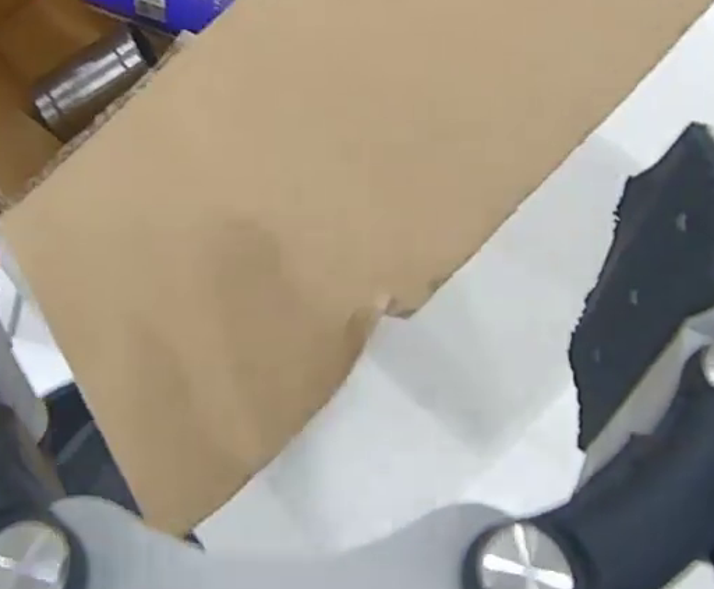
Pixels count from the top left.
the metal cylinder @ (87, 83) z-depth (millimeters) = 373
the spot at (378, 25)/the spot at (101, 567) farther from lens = spot at (378, 25)
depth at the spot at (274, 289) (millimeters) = 179
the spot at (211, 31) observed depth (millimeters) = 208
